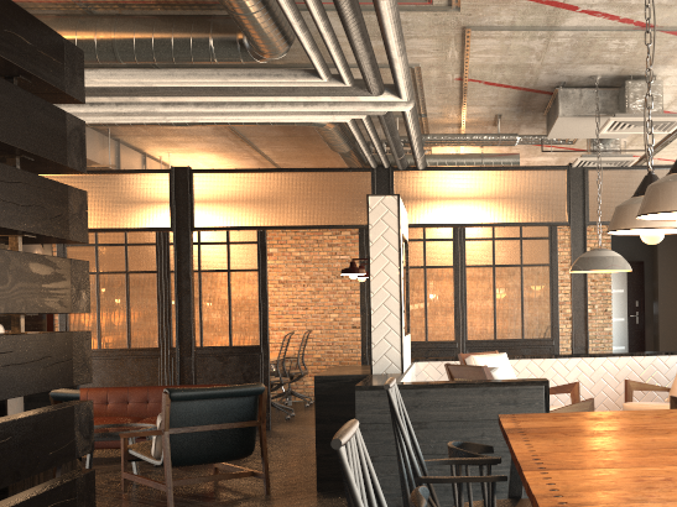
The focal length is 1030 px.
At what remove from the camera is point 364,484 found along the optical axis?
225 centimetres

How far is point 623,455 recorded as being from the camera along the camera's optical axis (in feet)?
10.3

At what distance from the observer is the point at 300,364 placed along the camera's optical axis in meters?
15.4

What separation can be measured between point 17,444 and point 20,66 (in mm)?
1771

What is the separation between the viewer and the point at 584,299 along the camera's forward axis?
10.3 metres

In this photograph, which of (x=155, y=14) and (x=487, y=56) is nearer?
(x=155, y=14)

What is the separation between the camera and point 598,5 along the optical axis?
6.18 meters

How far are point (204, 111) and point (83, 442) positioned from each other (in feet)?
9.11

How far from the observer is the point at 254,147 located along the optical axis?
38.6 feet

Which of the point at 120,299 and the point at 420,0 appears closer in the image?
the point at 420,0

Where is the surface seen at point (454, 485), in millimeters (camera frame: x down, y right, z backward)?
(915, 458, -4008)

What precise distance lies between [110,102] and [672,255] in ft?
36.8

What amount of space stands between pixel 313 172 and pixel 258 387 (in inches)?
145

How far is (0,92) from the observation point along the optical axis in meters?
5.09

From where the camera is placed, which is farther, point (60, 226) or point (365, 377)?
point (365, 377)

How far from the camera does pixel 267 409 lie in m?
11.6

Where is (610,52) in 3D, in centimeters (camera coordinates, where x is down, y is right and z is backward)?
(-145, 194, -728)

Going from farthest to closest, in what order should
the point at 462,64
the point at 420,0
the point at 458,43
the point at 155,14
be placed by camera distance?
1. the point at 462,64
2. the point at 458,43
3. the point at 155,14
4. the point at 420,0

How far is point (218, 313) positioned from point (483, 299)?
2.90m

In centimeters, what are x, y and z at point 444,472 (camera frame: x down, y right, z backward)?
(133, 65, -619)

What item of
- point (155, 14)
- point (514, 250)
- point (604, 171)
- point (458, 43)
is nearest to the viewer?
point (155, 14)

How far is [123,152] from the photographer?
11320 millimetres

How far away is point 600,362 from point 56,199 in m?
5.58
